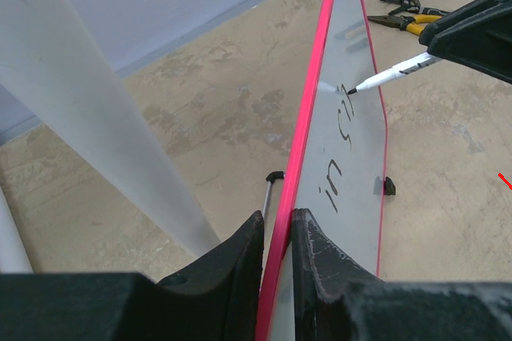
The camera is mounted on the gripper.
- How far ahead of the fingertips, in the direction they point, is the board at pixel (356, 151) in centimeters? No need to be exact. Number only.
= 11
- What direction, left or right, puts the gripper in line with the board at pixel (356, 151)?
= right
